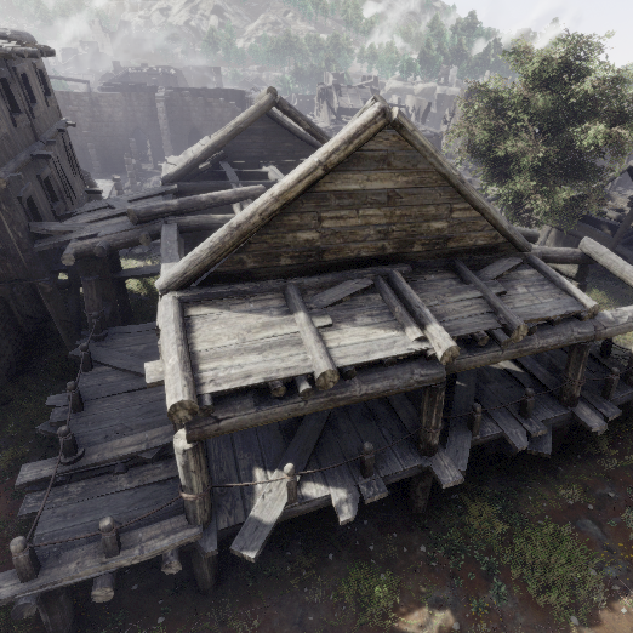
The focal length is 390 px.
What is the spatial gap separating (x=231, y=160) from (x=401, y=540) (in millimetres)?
17900

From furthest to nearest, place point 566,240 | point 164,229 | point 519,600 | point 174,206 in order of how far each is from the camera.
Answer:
point 566,240
point 174,206
point 164,229
point 519,600

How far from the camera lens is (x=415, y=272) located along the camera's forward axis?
8669 millimetres

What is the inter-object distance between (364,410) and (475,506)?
3.34m

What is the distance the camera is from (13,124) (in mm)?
12095

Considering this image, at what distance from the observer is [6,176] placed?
33.8ft

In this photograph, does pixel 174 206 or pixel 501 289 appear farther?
pixel 174 206

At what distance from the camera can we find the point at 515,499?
28.9 ft

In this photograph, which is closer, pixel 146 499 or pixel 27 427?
pixel 146 499

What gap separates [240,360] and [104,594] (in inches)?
159

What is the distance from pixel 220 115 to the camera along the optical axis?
4124 centimetres

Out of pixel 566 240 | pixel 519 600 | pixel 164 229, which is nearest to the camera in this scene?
pixel 519 600

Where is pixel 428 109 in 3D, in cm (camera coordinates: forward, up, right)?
(7514, 4008, 2202)

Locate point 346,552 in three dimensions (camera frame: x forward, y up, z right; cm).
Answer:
(813, -505, 66)

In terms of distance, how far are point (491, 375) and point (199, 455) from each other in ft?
25.6

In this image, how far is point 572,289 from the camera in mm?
8562

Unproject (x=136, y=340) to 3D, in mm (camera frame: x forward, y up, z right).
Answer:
(11622, -702, -5155)

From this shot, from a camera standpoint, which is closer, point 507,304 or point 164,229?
point 507,304

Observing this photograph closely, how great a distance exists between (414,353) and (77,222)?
421 inches

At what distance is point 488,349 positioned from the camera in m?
7.44

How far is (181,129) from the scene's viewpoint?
134ft

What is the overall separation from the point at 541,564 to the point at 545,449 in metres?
2.38

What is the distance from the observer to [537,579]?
23.1 feet
